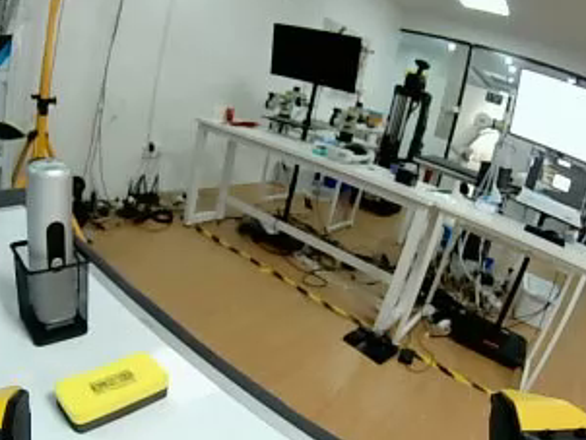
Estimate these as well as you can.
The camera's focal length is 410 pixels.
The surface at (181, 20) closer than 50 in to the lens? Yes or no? No
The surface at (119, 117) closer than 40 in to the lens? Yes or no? No
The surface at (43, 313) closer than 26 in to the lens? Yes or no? Yes
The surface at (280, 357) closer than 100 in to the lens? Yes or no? Yes
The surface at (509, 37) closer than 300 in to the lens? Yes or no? Yes
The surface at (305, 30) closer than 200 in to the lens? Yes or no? Yes
